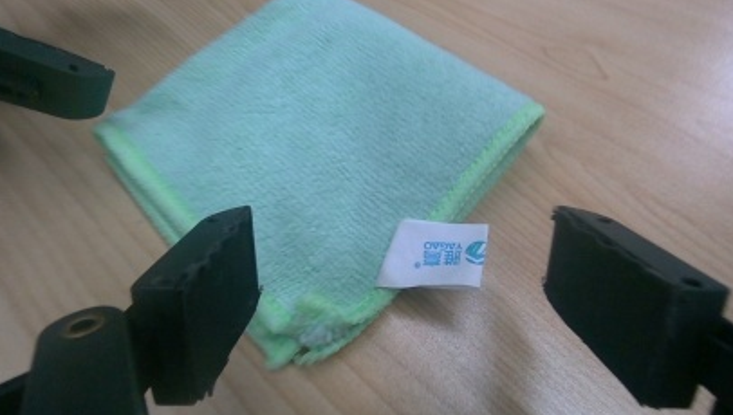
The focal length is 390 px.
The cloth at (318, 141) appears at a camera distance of 5.6 inches.
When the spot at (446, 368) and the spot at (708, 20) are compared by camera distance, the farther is the spot at (708, 20).
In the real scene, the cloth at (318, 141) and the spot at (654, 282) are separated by 4.3 inches, point to point.
